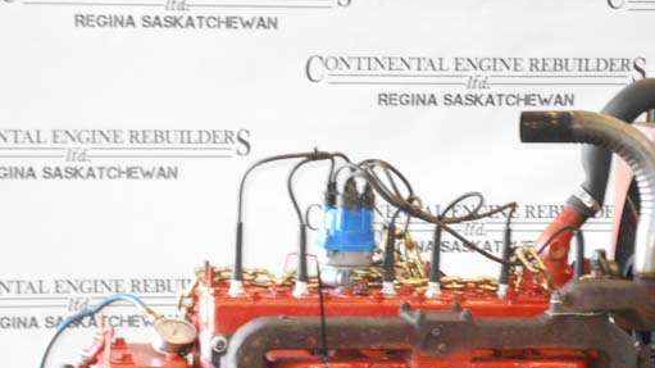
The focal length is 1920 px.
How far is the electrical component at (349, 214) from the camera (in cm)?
286.3
